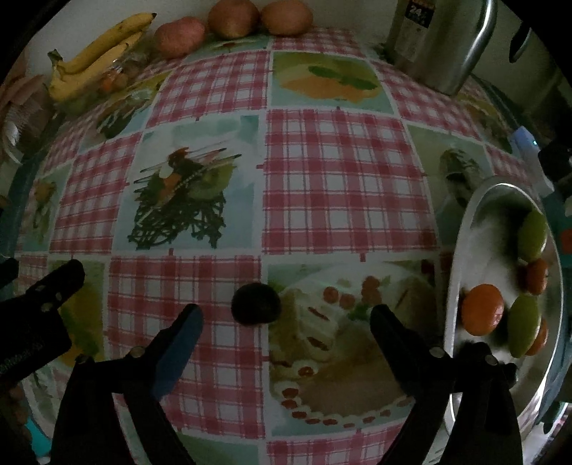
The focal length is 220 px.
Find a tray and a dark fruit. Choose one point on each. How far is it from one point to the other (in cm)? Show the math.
Tray: at (461, 258), depth ≈ 9.6 cm
Dark fruit: at (256, 303), depth ≈ 10.7 cm
Gap in the image plane ≈ 11.8 cm
Depth gap = 10.7 - 9.6 = 1.1 cm
Total distance = sqrt(gap in the image plane^2 + depth gap^2) = sqrt(11.8^2 + 1.1^2) = 11.9 cm
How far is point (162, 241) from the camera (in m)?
0.135
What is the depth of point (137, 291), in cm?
12.7
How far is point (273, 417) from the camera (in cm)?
10.6
